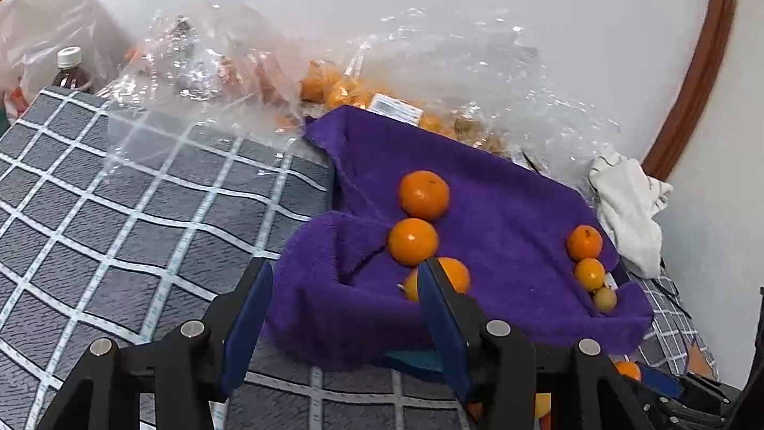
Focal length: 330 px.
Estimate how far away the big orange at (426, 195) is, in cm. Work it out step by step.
Actual size: about 4.1 cm
Edge pixels: (399, 188), (449, 201)
Size in the image = sqrt((449 - 399)^2 + (201 - 188)^2) = 52 px
Depth = focal length * actual size / size in the image = 330 * 4.1 / 52 = 26.0 cm
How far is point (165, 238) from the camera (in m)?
0.168
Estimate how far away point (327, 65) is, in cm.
38.3
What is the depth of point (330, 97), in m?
0.375
